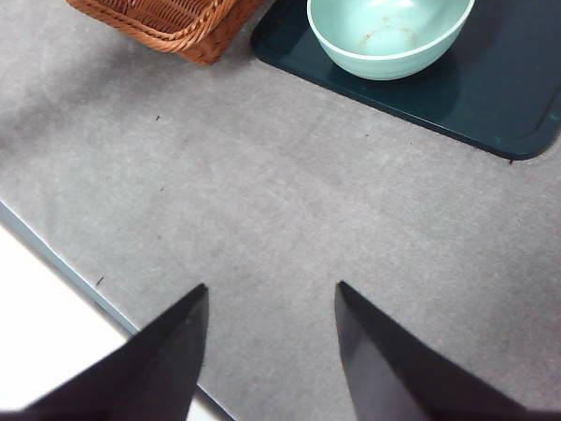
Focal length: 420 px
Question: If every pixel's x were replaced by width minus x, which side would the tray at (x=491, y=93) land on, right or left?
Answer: left

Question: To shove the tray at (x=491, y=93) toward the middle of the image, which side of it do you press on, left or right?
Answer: right

